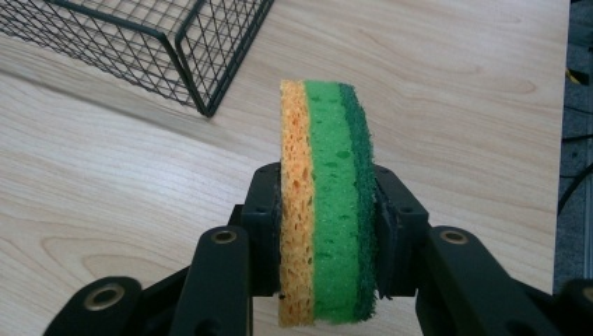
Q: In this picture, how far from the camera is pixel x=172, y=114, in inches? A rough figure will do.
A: 8 inches
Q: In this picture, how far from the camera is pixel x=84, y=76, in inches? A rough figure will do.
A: 9 inches
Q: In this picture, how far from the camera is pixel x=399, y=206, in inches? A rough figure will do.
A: 3 inches
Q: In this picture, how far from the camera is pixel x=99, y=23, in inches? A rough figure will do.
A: 9 inches
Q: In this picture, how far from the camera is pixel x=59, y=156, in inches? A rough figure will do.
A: 8 inches
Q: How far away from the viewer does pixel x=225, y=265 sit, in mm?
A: 61 millimetres
